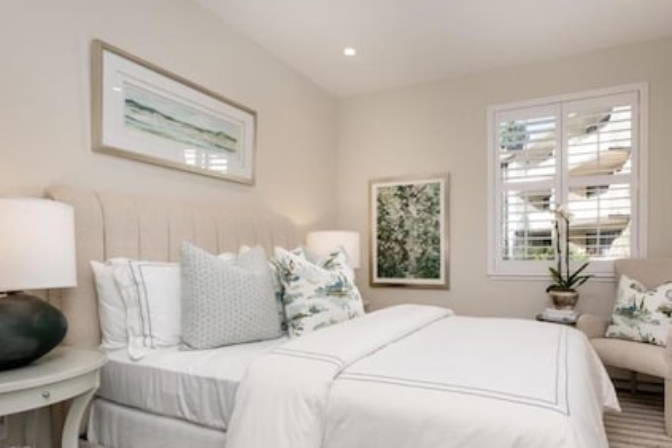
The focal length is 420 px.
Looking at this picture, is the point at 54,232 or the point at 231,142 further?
the point at 231,142

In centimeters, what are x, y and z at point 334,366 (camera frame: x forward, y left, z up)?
(131, 0, -46)

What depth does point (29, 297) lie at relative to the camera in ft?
5.33

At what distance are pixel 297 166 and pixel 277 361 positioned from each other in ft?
8.36

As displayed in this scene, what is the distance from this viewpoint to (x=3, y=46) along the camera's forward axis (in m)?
2.02

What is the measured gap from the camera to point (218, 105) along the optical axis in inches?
117

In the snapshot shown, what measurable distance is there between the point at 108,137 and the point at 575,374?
242 centimetres

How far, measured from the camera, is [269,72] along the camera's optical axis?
3.49 metres

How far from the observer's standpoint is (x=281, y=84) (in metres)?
3.62

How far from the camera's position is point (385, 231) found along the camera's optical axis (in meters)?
4.04

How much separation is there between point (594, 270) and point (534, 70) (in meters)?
1.73

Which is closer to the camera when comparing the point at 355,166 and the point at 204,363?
the point at 204,363

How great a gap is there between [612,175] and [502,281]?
3.89ft

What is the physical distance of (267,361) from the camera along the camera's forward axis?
55.3 inches

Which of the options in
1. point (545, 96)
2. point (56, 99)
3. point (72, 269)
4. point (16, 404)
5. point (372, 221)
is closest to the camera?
point (16, 404)

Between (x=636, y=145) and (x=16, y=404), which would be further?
(x=636, y=145)

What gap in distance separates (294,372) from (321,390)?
123 millimetres

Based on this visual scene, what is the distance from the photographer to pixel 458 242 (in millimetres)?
3670

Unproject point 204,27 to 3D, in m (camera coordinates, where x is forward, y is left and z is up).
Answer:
(2.95, 0.82, 1.24)

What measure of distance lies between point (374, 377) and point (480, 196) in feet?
8.90

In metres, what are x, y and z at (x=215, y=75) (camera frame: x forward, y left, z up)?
(2.99, 0.77, 0.96)

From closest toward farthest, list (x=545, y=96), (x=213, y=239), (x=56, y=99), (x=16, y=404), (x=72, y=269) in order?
1. (x=16, y=404)
2. (x=72, y=269)
3. (x=56, y=99)
4. (x=213, y=239)
5. (x=545, y=96)

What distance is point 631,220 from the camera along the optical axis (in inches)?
120
